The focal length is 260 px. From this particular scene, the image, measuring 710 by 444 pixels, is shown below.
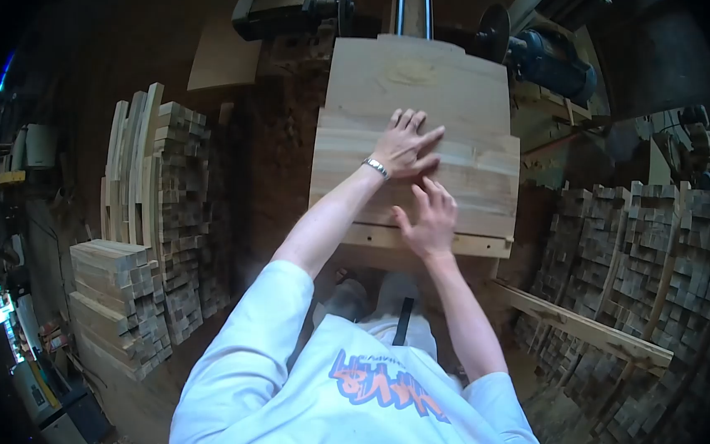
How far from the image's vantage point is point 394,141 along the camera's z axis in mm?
459

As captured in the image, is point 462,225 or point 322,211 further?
point 462,225

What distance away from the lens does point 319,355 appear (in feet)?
0.88

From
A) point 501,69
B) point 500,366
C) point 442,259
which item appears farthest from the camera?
point 501,69

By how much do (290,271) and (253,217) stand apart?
1.14 metres

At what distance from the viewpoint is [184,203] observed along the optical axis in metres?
0.84

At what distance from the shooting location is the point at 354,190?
39.2 cm

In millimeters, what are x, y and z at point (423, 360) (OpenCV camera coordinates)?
(115, 233, 374)

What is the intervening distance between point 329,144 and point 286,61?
672mm

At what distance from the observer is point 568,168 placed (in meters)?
1.05

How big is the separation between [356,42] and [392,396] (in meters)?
0.70

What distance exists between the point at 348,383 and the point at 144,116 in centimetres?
104.2

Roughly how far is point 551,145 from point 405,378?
5.430 feet

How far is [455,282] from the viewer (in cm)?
41.6

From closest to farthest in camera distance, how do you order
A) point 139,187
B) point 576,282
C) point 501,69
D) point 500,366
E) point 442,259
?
1. point 500,366
2. point 442,259
3. point 501,69
4. point 139,187
5. point 576,282

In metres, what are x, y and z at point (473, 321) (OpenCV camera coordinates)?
(0.197, 0.164, 0.370)

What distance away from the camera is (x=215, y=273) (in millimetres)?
1103

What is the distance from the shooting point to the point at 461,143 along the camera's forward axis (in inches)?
19.13

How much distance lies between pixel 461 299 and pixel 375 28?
3.275ft

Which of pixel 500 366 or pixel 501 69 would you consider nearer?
pixel 500 366

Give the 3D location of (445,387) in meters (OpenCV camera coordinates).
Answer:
(0.130, 0.240, 0.298)

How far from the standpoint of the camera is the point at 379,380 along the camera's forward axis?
0.26m
